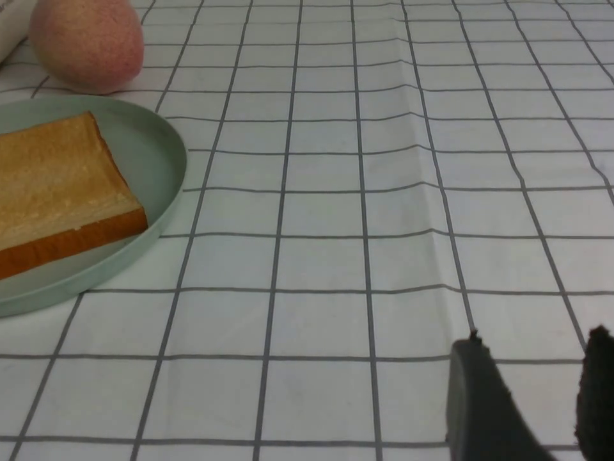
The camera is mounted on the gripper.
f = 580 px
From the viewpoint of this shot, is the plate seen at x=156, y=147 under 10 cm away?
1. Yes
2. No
2.

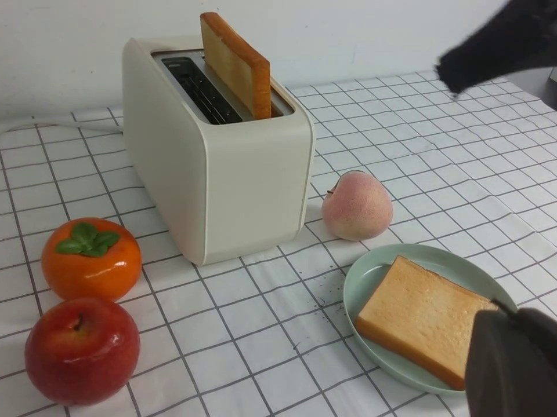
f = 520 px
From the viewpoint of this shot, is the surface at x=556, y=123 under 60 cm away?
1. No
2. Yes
1.

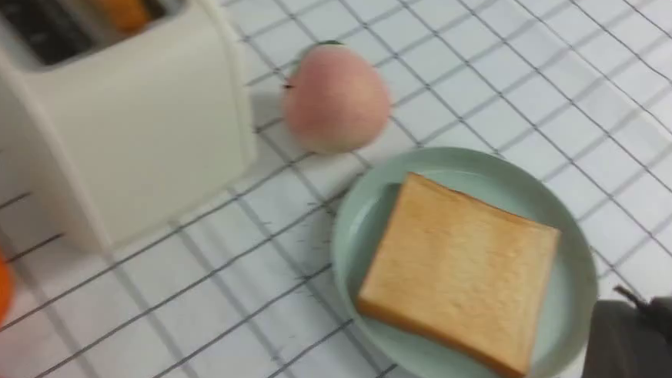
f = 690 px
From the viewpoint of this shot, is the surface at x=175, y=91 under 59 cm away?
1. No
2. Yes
2.

